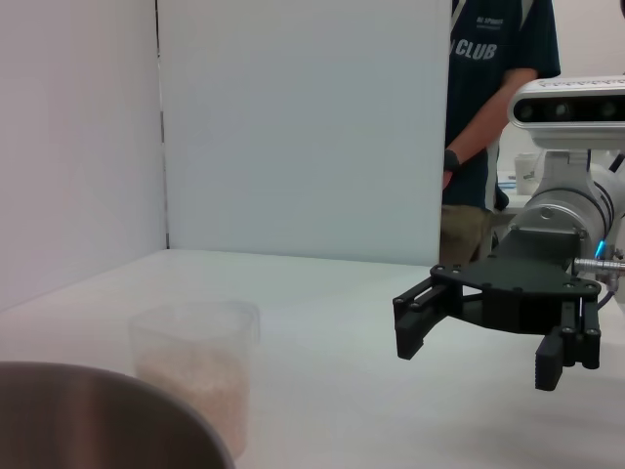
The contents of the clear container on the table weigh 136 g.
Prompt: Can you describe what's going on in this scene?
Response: A robot arm with a black two-fingered gripper and a camera mounted on it hovers over a white table enclosed by pale panels. A clear container with something pinkish-tan inside sits on the table, and a dark brown rounded object fills the lower left corner. Someone in a dark shirt stands in the background.

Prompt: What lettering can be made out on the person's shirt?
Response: The word "CLUB" is printed on it in white letters.

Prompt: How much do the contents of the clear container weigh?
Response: 136 g

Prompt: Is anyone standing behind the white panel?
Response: Yes, a person in a dark shirt is partly visible behind it.

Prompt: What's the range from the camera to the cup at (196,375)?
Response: 34cm.

